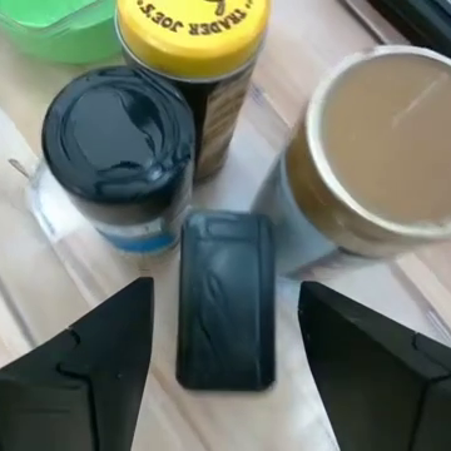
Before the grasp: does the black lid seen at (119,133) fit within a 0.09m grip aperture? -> Yes.
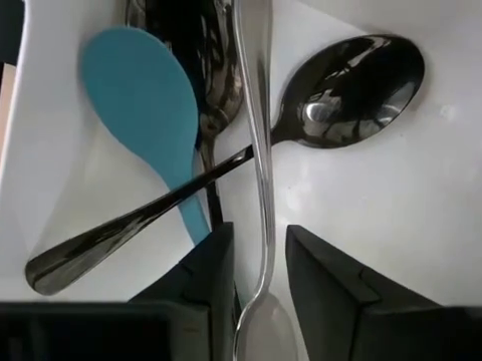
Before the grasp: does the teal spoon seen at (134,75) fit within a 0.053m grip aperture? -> Yes.
